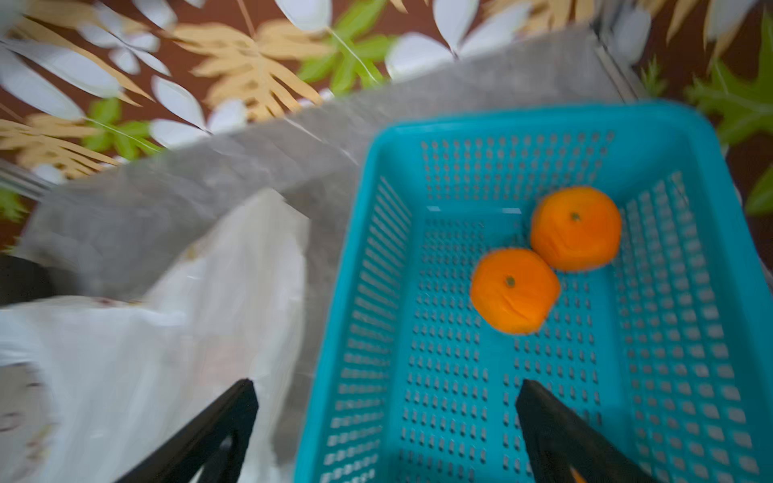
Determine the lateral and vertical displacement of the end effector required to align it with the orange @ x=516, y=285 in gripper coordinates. Right: 112 millimeters and down: 49 millimeters
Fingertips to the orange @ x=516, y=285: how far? 179 millimeters
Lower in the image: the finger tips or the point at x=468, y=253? The finger tips
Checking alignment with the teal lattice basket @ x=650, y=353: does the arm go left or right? Right
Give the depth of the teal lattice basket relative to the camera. 206 millimeters
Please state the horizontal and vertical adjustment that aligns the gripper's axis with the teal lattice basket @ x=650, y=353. Right: 202 millimeters and down: 76 millimeters
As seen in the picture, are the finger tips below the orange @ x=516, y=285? Yes
